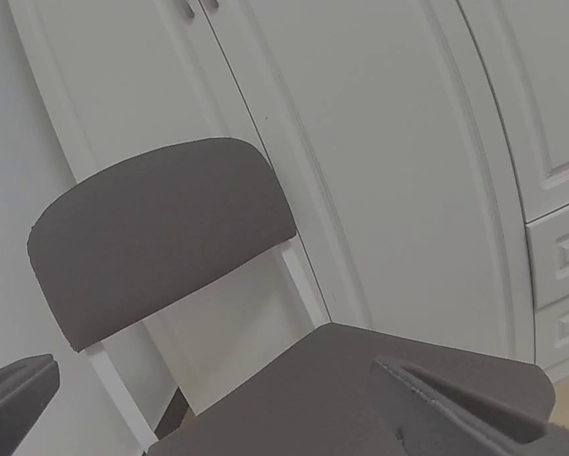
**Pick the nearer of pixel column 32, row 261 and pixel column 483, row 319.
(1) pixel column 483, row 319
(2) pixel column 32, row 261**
2

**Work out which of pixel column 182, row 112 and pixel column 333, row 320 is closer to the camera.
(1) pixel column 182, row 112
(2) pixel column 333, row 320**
1

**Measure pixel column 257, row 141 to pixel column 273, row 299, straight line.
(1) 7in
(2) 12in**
2

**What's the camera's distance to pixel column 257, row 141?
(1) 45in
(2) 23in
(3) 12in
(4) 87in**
2

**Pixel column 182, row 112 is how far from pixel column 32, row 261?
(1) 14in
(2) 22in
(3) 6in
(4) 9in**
1

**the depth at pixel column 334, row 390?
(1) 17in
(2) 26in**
1

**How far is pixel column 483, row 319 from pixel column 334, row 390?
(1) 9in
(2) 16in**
2

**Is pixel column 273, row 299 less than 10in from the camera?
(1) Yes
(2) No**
2

